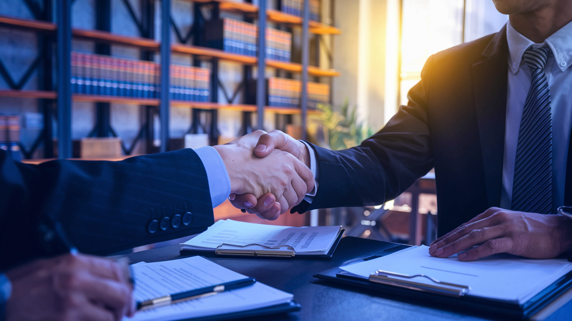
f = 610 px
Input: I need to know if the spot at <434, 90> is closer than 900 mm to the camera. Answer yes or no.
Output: no
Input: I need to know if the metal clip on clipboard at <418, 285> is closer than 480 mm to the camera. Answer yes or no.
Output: no
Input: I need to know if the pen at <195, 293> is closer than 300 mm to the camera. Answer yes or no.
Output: no
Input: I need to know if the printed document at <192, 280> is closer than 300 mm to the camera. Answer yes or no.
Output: no
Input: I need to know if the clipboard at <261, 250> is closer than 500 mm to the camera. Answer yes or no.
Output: no
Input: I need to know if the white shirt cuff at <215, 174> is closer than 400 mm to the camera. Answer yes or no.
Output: no
